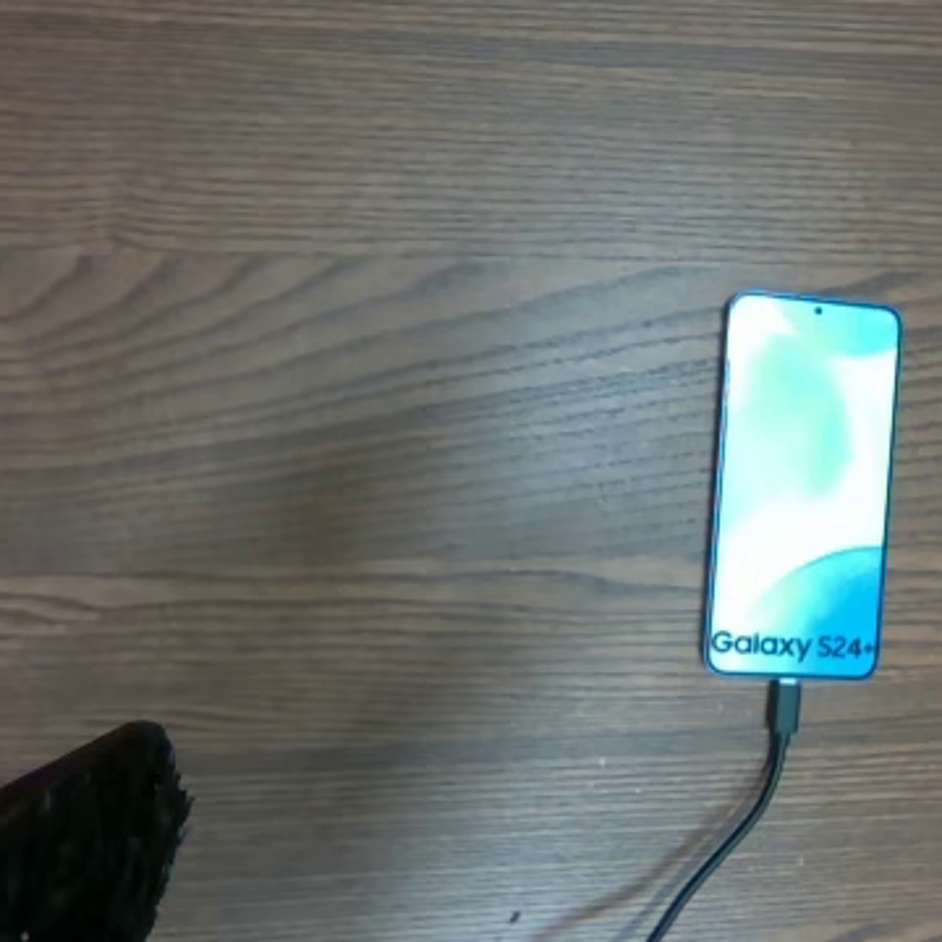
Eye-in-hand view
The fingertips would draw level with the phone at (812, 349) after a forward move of 268 mm.
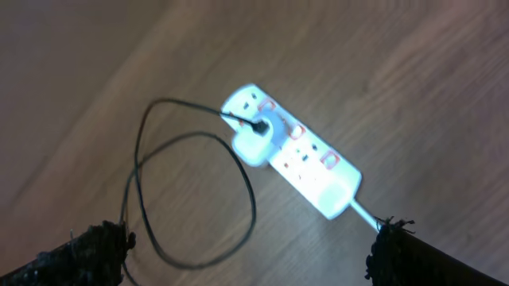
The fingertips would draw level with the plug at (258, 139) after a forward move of 207 mm.
